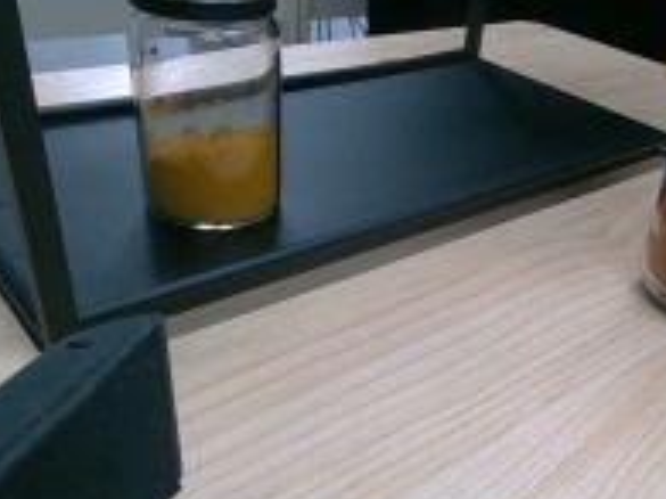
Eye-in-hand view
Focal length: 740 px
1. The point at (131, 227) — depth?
From the lens, the point at (131, 227) is about 15.5 inches away.
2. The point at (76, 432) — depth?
From the lens, the point at (76, 432) is about 2.9 inches away.
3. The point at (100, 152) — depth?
From the lens, the point at (100, 152) is about 18.6 inches away.
